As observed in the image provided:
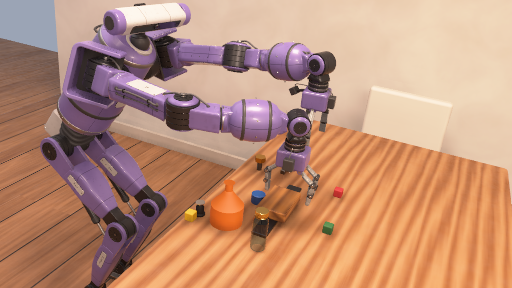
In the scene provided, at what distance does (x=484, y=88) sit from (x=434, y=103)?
0.389m

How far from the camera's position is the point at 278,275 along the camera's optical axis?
1.315 m

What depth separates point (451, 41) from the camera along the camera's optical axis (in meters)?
2.669

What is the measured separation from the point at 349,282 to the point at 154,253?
0.546m

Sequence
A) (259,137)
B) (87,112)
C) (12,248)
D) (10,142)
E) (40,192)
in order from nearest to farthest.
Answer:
(259,137) < (87,112) < (12,248) < (40,192) < (10,142)

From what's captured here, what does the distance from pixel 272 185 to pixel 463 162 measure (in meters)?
0.928

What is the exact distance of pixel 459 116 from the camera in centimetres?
279.3

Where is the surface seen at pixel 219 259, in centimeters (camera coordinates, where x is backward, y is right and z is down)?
(-135.0, -10.3, 32.4)

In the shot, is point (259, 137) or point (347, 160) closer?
point (259, 137)

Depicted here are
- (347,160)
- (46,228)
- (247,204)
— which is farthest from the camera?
(46,228)

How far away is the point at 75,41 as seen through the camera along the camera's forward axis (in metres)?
3.756

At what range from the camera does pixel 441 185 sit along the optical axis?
6.220ft

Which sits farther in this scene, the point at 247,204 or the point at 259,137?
the point at 247,204

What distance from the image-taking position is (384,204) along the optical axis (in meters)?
1.718

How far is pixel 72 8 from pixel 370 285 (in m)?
3.223

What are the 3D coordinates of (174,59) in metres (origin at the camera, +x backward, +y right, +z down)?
(-1.807, -0.306, -0.318)

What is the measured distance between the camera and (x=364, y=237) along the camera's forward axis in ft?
4.986

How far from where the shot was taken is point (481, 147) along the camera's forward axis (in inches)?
110.40

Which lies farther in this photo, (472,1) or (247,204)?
(472,1)

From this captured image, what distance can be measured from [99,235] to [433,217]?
1739 millimetres

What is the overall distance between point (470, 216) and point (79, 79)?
1439 mm

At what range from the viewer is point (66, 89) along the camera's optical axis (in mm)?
1528

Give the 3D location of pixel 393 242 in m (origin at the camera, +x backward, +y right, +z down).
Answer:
(-1.512, 0.432, 0.310)
